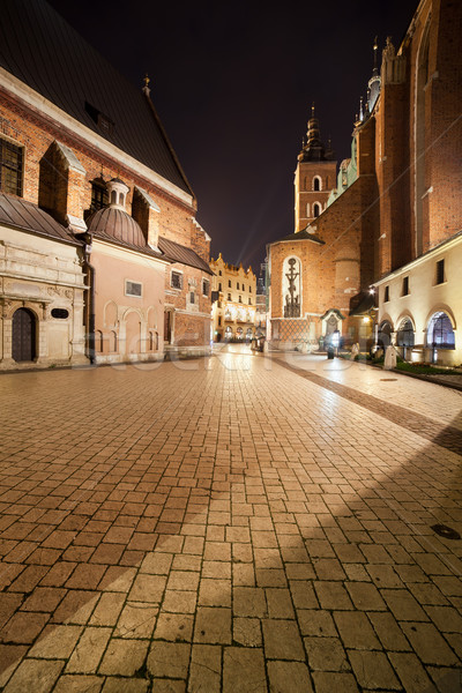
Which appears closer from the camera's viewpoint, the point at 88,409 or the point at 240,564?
the point at 240,564

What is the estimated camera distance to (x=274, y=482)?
11.3 ft

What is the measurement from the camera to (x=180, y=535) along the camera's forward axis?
2.50 m

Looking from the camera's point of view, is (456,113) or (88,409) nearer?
(88,409)

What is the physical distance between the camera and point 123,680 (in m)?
1.42

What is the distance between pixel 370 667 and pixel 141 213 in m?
23.1

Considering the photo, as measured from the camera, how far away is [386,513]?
2.86 m

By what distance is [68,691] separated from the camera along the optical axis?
4.59ft

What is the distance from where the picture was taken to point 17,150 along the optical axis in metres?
14.7

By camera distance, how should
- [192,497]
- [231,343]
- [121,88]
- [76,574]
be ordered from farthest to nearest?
[231,343] → [121,88] → [192,497] → [76,574]

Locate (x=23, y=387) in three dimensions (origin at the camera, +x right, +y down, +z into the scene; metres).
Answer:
(-6.06, 1.20, 8.75)

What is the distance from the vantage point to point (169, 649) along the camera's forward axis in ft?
5.14

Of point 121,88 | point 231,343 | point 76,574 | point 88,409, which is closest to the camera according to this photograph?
point 76,574

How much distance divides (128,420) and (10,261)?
1089cm

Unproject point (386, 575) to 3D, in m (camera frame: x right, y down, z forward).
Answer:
(1.09, 1.61, 2.11)

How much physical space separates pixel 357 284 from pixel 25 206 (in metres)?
28.6

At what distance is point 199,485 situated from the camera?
333 cm

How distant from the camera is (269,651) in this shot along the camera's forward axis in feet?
5.10

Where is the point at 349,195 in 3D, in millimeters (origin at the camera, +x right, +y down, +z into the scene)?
(12015, -15297, 30375)

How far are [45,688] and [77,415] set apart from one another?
16.6 ft

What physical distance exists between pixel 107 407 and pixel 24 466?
2.90 m

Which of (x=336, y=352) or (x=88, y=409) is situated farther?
(x=336, y=352)

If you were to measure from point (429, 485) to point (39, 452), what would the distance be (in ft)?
16.3
